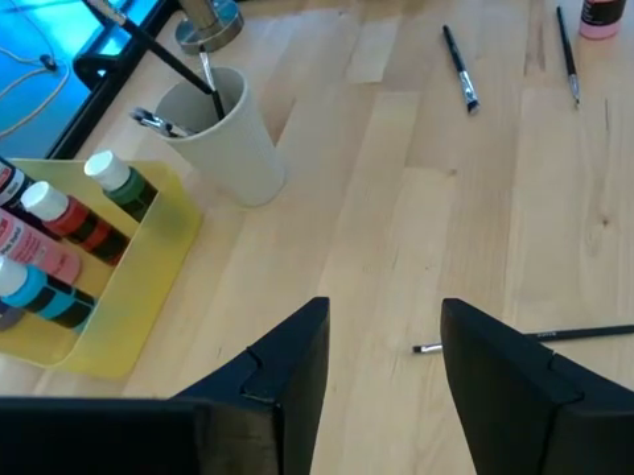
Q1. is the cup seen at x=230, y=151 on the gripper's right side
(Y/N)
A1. N

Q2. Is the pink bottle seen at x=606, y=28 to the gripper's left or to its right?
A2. right

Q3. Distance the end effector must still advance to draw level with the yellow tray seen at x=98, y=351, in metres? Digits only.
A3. 0.172

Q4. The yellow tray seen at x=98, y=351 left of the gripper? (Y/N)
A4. Y

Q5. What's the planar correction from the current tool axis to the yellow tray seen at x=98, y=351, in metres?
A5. left: 0.195, down: 0.130

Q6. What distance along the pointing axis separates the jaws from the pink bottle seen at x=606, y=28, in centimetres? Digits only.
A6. 33.7

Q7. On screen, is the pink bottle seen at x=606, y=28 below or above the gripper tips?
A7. above

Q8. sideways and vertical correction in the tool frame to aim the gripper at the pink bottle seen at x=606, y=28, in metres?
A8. right: 0.230, up: 0.107

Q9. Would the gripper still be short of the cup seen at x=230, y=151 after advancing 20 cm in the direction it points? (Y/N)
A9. Y

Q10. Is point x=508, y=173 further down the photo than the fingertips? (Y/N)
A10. N

